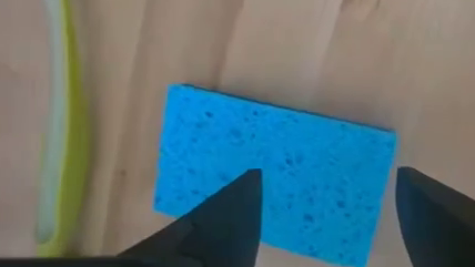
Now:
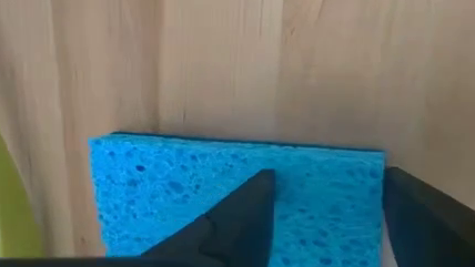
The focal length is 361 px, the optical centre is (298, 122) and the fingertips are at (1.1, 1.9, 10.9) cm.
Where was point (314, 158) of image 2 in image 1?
[347, 128]
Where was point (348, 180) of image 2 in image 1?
[370, 147]
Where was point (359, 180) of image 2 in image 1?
[378, 147]
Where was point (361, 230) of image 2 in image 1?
[372, 184]
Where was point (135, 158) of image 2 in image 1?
[207, 106]
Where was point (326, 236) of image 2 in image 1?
[346, 185]
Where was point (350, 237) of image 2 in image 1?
[362, 188]
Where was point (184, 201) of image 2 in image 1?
[240, 144]
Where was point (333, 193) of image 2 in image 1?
[357, 154]
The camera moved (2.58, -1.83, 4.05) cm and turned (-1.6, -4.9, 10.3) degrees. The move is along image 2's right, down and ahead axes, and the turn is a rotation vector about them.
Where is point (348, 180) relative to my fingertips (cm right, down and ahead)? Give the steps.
In image 1: (370, 147)
Lens distortion: small
With the camera's turn undone = (370, 147) rotated by (1.6, 4.9, -10.3) degrees = (405, 121)
Parallax in y = 121 - 180 = -59 px
Pixels from centre = 121 - 122 = -1 px
Depth = (focal length * move down - pixels from centre * move ahead) / parallax = (361 * (-1.83) - (-1) * 4.05) / (-59) = (-660.63 - (-4.05)) / (-59) = -656.58 / (-59) = 11.1 cm
Right of the camera = (x - centre x) * depth / focal length = (348 - 298) * 11.1 / 361 = 1.5 cm
Down from the camera = (y - centre y) * depth / focal length = (180 - 122) * 11.1 / 361 = 1.8 cm
From the fingertips = (right, down, depth) - fingertips = (1.5, 1.8, 11.1) - (1.1, 1.9, 10.9) = (0.4, -0.1, 0.2) cm
Between the fingers? yes
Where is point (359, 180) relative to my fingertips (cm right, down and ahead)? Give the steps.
In image 1: (378, 147)
Lens distortion: small
With the camera's turn undone = (378, 147) rotated by (1.6, 4.9, -10.3) degrees = (413, 120)
Parallax in y = 120 - 180 = -60 px
Pixels from centre = 120 - 122 = -2 px
Depth = (focal length * move down - pixels from centre * move ahead) / parallax = (361 * (-1.83) - (-2) * 4.05) / (-60) = (-660.63 - (-8.1)) / (-60) = -652.53 / (-60) = 10.9 cm
Right of the camera = (x - centre x) * depth / focal length = (359 - 298) * 10.9 / 361 = 1.8 cm
Down from the camera = (y - centre y) * depth / focal length = (180 - 122) * 10.9 / 361 = 1.8 cm
From the fingertips = (right, down, depth) - fingertips = (1.8, 1.8, 10.9) - (1.1, 1.9, 10.9) = (0.7, -0.1, 0.0) cm
Between the fingers? yes
